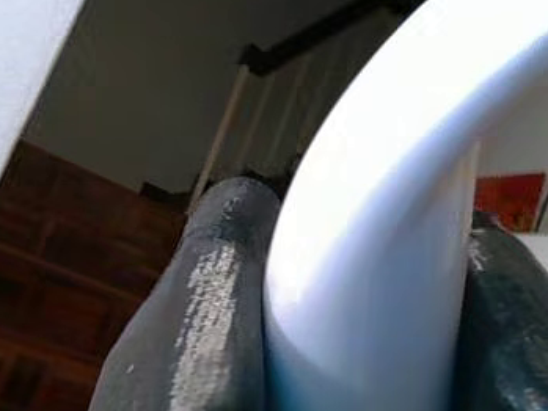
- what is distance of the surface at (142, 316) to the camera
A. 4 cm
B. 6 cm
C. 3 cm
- B.
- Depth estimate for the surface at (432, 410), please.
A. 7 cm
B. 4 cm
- A.
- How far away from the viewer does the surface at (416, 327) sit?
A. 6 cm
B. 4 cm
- A.
